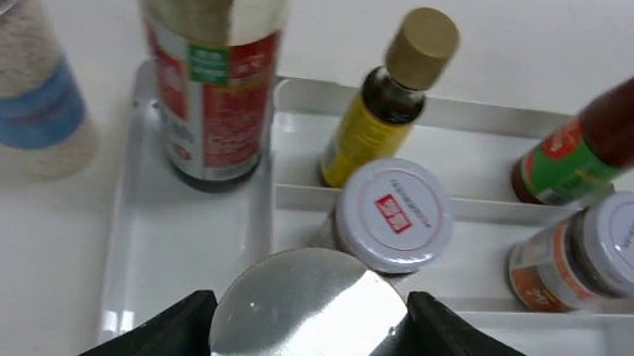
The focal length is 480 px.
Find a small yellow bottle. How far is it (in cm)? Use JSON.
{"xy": [378, 121], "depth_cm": 25.7}
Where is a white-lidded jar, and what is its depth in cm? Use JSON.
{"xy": [391, 220], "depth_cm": 24.5}
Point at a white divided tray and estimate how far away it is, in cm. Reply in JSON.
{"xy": [182, 241], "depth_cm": 31.8}
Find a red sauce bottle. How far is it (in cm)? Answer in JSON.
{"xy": [625, 125], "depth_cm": 28.4}
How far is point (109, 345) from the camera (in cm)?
9.9
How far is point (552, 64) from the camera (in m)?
0.443
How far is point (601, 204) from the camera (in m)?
0.282
